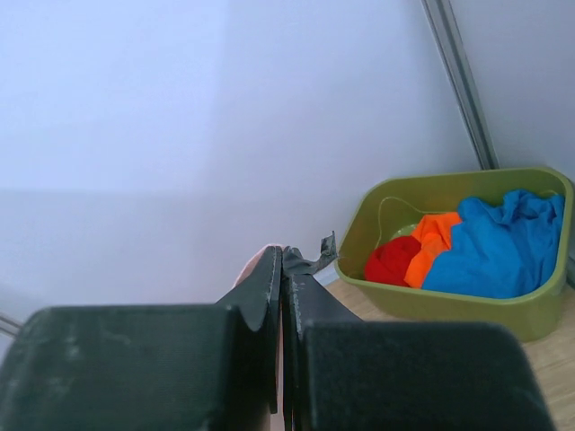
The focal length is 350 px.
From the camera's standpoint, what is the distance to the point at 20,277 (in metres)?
0.821

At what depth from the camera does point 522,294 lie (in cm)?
55.9

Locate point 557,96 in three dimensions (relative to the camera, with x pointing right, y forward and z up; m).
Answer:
(0.352, 0.457, 0.156)

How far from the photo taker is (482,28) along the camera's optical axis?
0.525 meters

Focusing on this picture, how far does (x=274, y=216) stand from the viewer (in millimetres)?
815

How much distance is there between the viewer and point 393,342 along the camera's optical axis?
0.108ft

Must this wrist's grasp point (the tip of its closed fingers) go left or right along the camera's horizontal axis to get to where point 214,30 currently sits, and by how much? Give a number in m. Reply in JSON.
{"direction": "left", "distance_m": 0.122}

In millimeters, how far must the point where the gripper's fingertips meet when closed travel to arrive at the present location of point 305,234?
709

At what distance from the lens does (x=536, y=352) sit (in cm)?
56.0

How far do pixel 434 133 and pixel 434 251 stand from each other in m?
0.252

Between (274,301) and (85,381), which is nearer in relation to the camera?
(85,381)

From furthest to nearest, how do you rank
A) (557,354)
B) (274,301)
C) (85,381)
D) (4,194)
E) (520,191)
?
(4,194)
(520,191)
(557,354)
(274,301)
(85,381)

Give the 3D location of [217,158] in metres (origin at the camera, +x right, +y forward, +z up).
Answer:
(-0.144, 0.715, 0.115)

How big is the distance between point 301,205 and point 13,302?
75.1 cm

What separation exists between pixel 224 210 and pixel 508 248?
0.560 m

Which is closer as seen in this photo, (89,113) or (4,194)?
(89,113)

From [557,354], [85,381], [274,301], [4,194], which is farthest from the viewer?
[4,194]

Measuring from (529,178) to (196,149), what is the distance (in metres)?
0.608

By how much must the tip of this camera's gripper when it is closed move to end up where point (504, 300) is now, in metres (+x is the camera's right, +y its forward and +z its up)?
(0.300, 0.331, -0.100)

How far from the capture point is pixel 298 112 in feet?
2.238

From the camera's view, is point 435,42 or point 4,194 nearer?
point 435,42

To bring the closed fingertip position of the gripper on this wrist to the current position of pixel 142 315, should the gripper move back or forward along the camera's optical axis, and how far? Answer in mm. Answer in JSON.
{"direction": "back", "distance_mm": 115}

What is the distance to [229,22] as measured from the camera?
0.579m

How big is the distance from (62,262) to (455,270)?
850mm

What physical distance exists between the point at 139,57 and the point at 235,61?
0.162m

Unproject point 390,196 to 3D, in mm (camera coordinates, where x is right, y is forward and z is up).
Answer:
(233, 807, 43)

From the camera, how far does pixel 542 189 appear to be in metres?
0.592
